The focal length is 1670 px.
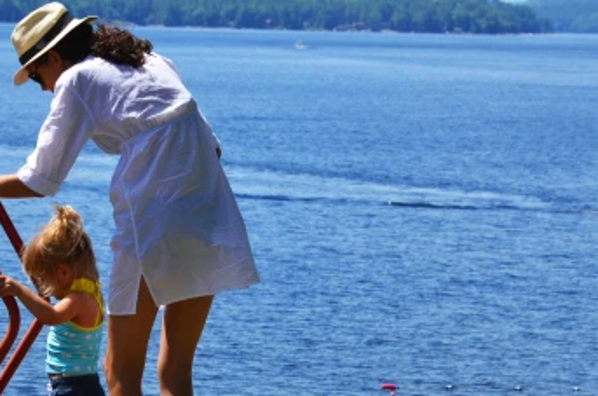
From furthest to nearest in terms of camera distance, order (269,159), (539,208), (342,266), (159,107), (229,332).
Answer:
(269,159)
(539,208)
(342,266)
(229,332)
(159,107)

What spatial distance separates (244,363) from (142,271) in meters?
21.3

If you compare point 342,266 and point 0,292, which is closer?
point 0,292

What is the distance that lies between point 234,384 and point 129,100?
64.1 ft

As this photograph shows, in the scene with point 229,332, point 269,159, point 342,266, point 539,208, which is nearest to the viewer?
point 229,332

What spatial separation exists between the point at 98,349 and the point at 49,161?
1.22 meters

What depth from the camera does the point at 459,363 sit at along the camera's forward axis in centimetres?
2926

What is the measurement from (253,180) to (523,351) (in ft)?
104

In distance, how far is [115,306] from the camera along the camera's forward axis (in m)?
7.18

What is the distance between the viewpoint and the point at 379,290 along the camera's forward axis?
37765 millimetres

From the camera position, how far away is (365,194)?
58.3 meters

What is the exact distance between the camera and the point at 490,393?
1053 inches

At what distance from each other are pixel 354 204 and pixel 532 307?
19507 millimetres

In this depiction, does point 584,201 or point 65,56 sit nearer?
point 65,56

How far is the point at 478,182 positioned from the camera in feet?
212

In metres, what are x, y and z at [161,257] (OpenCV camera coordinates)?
(-0.58, 0.25, 7.05)

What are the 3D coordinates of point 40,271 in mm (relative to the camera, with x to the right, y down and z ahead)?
(-1185, 336, 7672)

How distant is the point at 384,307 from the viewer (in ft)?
116

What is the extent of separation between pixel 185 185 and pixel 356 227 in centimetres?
4198

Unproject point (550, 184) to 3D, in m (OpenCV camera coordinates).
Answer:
(9.78, -0.54, 65.31)

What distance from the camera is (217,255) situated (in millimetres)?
7128

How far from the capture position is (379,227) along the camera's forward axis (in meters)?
49.2

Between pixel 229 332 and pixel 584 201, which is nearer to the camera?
pixel 229 332
